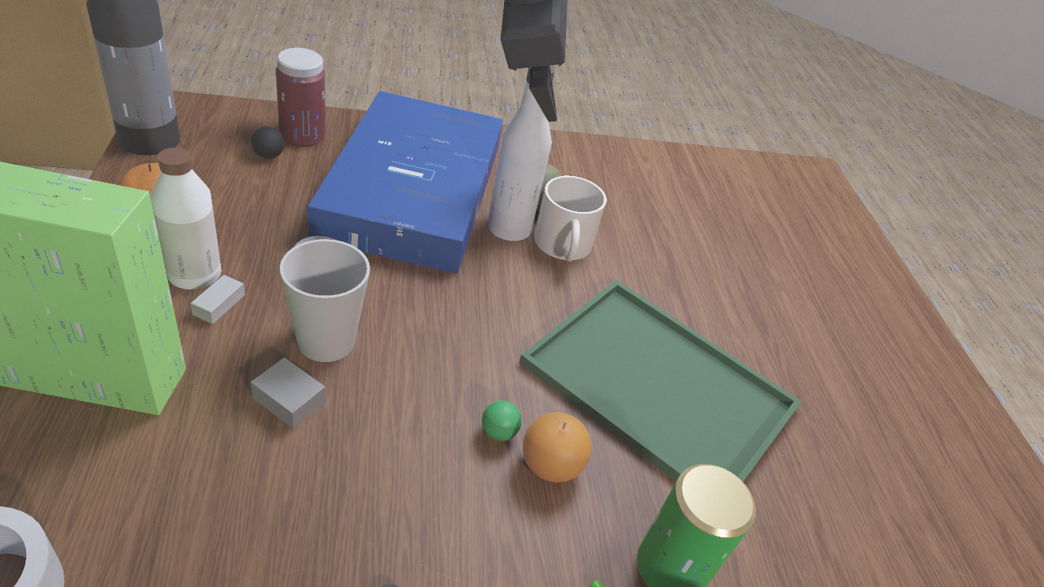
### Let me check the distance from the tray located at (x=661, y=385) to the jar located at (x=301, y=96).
Best guess: 23.6 inches.

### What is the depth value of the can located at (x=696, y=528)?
Somewhere near 22.7 inches.

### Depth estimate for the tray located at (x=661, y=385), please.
Roughly 32.8 inches from the viewpoint.

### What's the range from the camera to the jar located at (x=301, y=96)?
38.9 inches or so.

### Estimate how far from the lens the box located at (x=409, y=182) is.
37.1 inches or so.

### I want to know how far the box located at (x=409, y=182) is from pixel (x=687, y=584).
The distance is about 22.6 inches.

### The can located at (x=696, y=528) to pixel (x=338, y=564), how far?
roughly 11.7 inches

